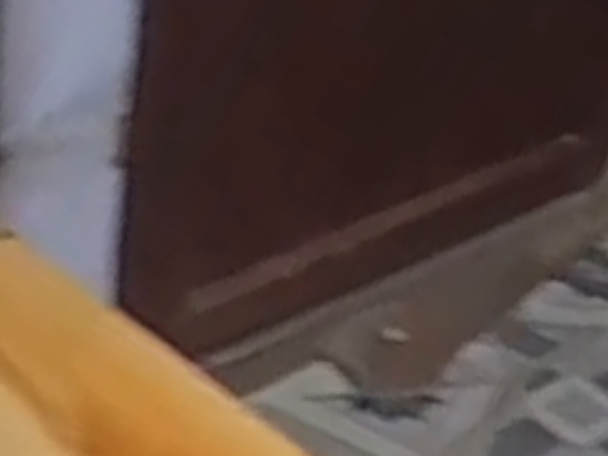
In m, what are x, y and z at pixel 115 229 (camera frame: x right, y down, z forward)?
(-0.155, 0.001, 1.296)

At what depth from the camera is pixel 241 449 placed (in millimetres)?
623

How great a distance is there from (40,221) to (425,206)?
0.558 meters

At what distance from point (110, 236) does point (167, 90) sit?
43.9cm

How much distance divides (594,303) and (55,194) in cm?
70.0

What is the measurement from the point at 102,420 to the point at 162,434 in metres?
0.025

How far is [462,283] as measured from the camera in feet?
5.670

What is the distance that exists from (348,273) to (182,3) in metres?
0.320

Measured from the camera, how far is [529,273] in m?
1.835

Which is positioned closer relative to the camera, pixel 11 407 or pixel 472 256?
pixel 11 407

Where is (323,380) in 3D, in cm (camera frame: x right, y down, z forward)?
(1.9, 15.0, 155.8)

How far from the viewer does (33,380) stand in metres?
0.643

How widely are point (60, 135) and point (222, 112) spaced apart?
1.619ft

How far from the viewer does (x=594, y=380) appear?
1.601 meters

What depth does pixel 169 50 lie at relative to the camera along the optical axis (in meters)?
1.674

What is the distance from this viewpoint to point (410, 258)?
1646 mm

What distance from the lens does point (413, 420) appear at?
1527 millimetres

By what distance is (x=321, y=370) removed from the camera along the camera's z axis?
1.574 meters

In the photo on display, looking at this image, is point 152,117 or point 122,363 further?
point 152,117

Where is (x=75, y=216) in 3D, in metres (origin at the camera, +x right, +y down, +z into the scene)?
(-0.186, -0.009, 1.289)
